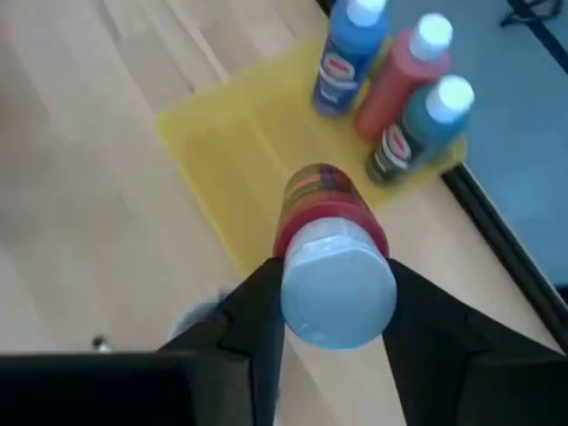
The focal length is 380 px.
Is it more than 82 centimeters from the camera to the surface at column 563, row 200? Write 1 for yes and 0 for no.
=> 1
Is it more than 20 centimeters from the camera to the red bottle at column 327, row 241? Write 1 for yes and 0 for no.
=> 0
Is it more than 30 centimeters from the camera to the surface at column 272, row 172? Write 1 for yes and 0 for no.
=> 1
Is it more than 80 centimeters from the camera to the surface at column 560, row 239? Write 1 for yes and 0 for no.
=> 1
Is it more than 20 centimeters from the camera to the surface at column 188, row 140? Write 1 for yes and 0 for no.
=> 1
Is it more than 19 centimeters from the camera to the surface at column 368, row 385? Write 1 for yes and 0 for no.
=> 1
